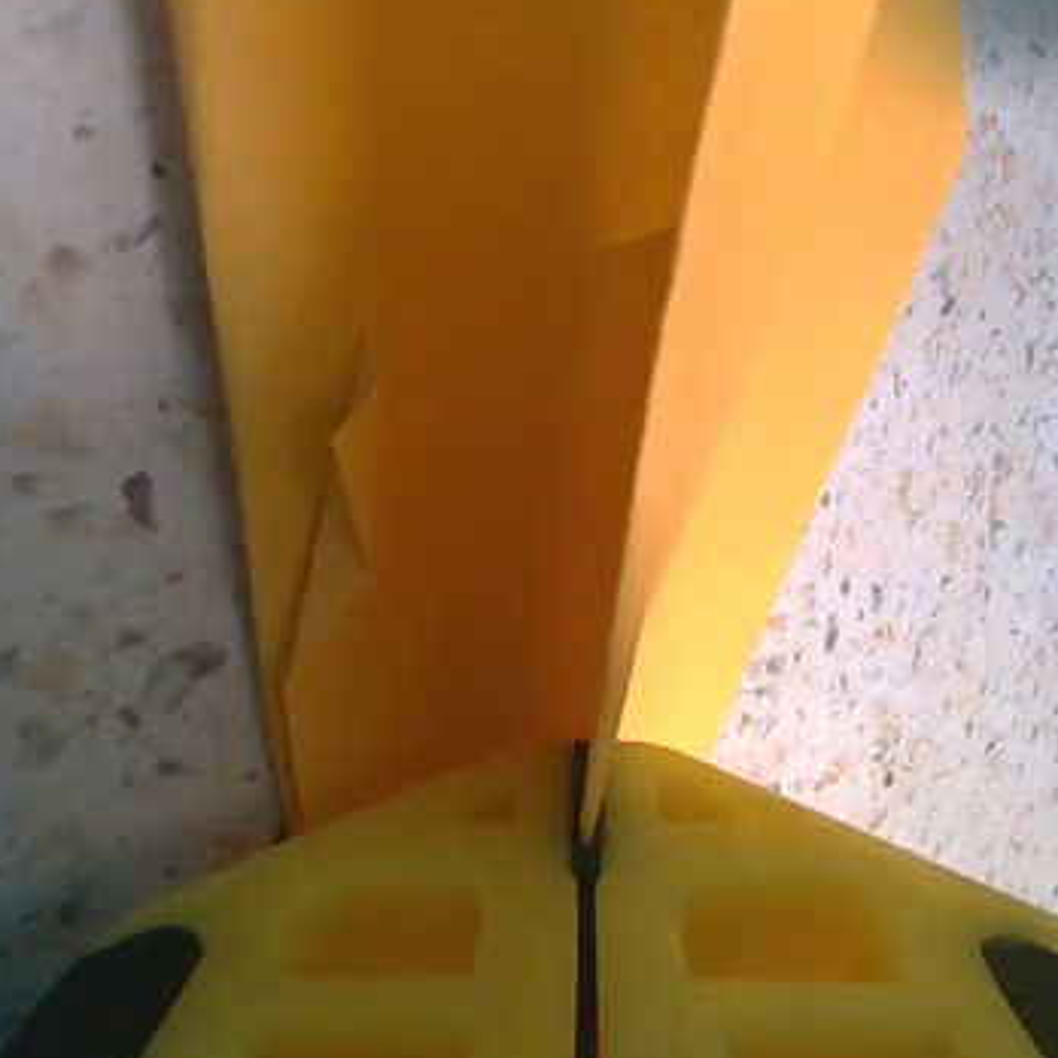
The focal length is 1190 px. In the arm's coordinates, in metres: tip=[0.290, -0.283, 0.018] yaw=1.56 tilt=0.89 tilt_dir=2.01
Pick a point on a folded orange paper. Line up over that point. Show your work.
Folded orange paper: pixel (481, 101)
Where the gripper would land: (515, 774)
Offset right in the picture ≈ -0.006 m
Offset up in the picture ≈ 0.055 m
Picture right, in the arm's axes = (cos(yaw), sin(yaw)) = (cos(1.56), sin(1.56)) = (0.011, 1.000)
Picture up, in the arm's axes = (-sin(yaw), cos(yaw)) = (-1.000, 0.011)
Move = offset right · picture right + offset up · picture up = -0.006 · (0.011, 1.000) + 0.055 · (-1.000, 0.011) = (-0.055, -0.005) m
Target = tip + move = (0.290, -0.283) + (-0.055, -0.005) = (0.235, -0.288) m
Distance to move = √((-0.055)² + (-0.005)²) = 0.055 m
Lined up before the move (within 0.02 m)? 0.055 ≥ 0.02, so no
